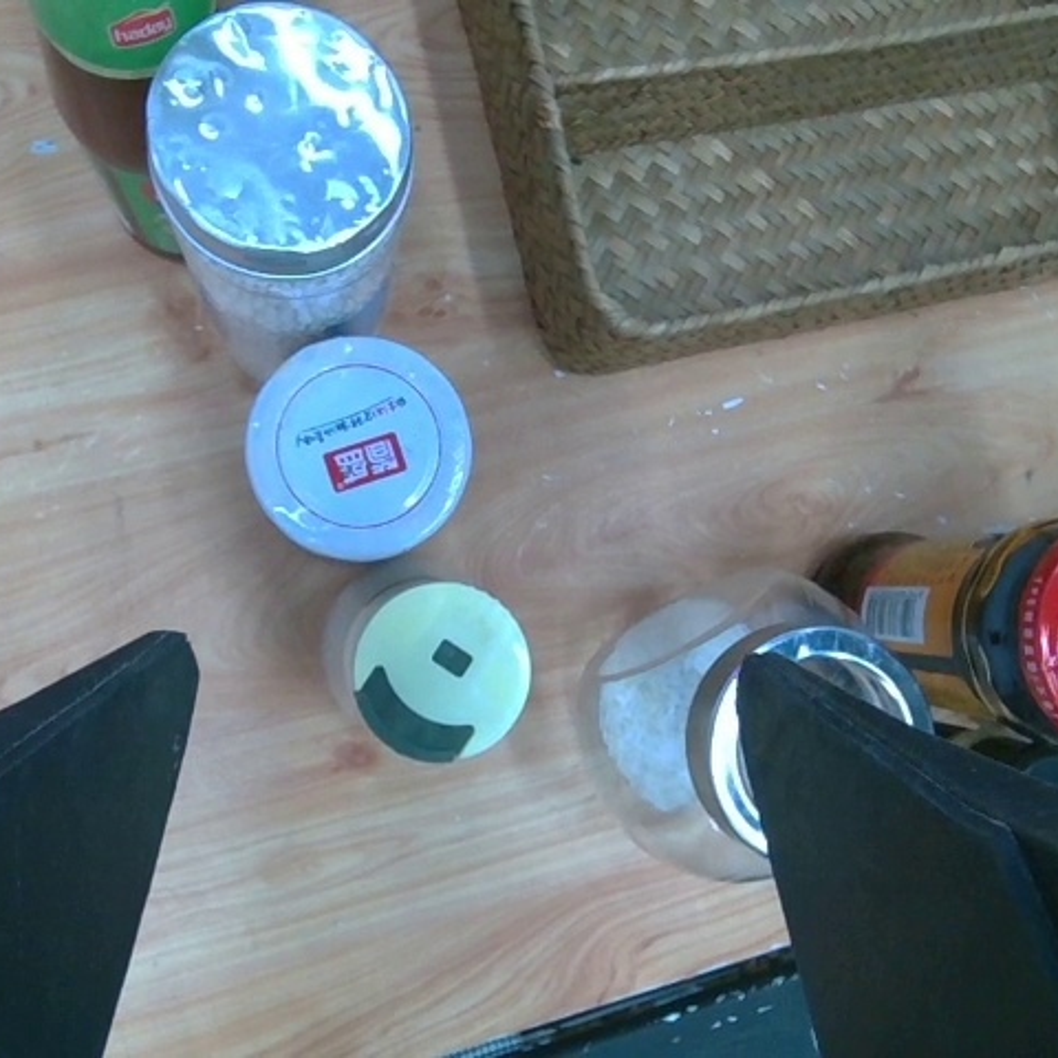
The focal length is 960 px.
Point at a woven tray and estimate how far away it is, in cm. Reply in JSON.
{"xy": [794, 164], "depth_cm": 38.0}
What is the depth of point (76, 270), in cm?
34.0
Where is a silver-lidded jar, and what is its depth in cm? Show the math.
Position in the image: (281, 137)
Edges: (172, 225), (409, 124)
Apparent size = sqrt((409 - 172)^2 + (225 - 124)^2) = 258 px
Actual size: about 5.6 cm
Depth = focal length * actual size / apparent size = 960 * 5.6 / 258 = 20.8 cm
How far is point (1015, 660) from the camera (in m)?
0.250
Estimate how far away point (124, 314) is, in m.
0.342
